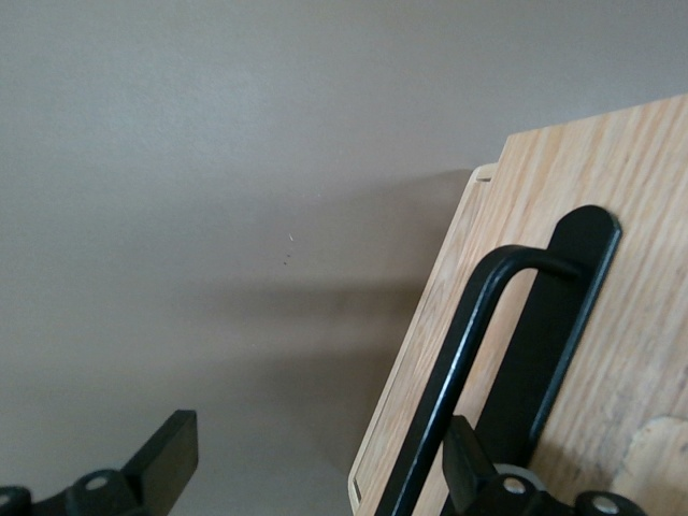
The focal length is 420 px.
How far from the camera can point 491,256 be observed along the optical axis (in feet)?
0.47

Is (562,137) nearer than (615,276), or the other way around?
(615,276)

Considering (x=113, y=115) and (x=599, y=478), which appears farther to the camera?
(x=113, y=115)

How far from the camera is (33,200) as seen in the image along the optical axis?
0.33 m

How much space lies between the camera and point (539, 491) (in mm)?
99

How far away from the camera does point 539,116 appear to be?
39.9cm

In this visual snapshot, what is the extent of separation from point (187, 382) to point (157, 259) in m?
0.11

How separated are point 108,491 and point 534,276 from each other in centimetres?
16.7

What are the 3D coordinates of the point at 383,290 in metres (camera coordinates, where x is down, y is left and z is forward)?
(0.026, -0.034, 0.398)

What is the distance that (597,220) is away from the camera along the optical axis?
15.8 cm

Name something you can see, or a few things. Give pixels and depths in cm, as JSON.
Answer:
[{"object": "handle", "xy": [472, 312], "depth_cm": 13.9}]

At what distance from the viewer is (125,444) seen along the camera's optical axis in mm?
375

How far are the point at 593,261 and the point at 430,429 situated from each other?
0.280 feet

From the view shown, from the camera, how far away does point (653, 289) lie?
132 mm

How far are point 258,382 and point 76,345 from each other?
15.8cm

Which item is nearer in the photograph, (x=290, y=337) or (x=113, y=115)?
(x=113, y=115)

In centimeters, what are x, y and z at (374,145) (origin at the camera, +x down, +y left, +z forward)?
(-10.6, -2.5, 37.4)

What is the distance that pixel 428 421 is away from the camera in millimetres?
138
